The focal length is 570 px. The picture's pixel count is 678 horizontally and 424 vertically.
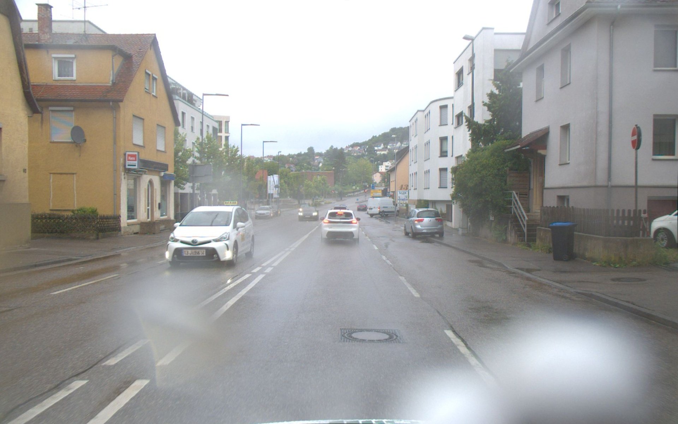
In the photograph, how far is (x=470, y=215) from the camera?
95.5ft

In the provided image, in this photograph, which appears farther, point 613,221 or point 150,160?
point 150,160

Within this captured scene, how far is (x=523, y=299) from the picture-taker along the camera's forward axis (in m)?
10.1

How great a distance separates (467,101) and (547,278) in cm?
2561

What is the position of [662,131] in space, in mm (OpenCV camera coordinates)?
(10897, -2508, 19553)

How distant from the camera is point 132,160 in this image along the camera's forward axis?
2856cm

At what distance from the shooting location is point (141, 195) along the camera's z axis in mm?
31038

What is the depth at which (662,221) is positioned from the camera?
1735cm

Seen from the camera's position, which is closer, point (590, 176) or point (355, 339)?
point (355, 339)

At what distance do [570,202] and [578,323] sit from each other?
14.4 m

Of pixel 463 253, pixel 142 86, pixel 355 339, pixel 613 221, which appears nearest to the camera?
pixel 355 339

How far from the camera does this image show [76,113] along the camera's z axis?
92.2 ft

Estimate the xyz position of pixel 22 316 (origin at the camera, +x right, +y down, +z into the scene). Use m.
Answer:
(-4.70, 1.50, 8.32)

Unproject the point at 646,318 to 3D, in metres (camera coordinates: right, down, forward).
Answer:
(4.49, 1.55, 8.46)

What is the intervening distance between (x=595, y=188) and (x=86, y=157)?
23073 millimetres

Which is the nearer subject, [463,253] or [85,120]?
[463,253]

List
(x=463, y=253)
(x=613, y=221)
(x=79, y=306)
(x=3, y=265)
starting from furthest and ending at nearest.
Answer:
(x=463, y=253), (x=613, y=221), (x=3, y=265), (x=79, y=306)

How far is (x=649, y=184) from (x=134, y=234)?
2382cm

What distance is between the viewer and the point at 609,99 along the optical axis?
1896 cm

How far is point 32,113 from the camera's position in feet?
65.7

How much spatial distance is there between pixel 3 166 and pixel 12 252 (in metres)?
2.68

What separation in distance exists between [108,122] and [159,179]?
20.9 feet

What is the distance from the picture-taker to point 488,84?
108 ft
